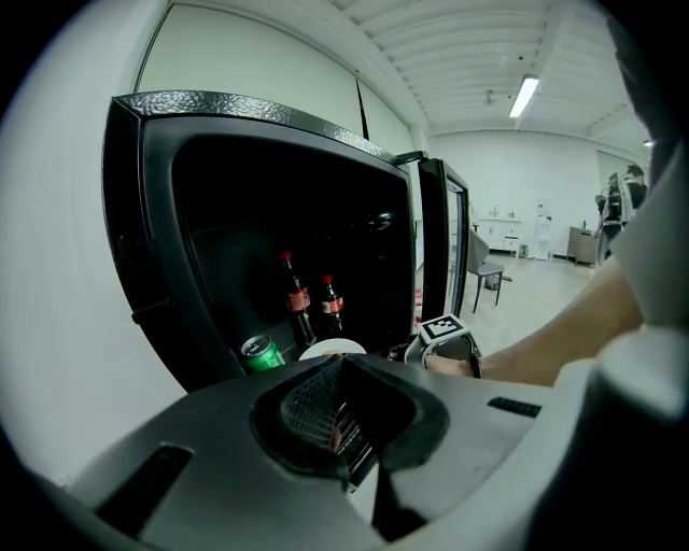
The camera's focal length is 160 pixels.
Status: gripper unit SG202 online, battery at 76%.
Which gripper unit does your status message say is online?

Unit SG202

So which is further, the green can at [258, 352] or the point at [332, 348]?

point at [332, 348]

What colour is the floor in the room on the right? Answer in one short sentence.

The floor is white.

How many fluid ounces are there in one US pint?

16 fluid ounces

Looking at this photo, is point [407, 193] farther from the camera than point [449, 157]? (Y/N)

N

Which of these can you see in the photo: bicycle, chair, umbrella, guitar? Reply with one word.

Chair

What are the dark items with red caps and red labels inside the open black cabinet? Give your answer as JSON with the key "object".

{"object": "bottles"}

